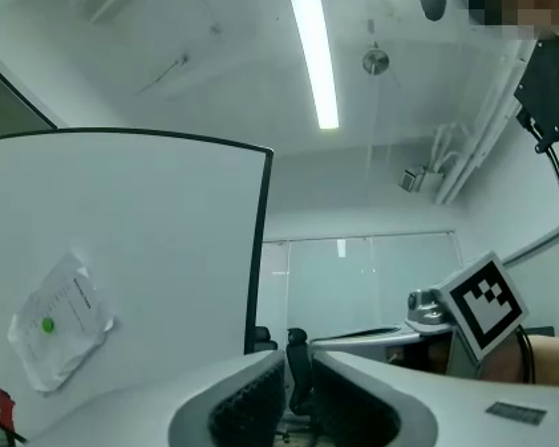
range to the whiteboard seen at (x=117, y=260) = 0.33 meters
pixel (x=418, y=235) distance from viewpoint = 2.20 meters
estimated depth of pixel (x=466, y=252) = 1.88 meters
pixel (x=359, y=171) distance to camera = 2.78 meters
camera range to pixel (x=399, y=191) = 2.50 meters
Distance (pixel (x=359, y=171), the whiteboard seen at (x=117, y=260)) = 2.97 meters
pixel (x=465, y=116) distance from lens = 1.48 meters
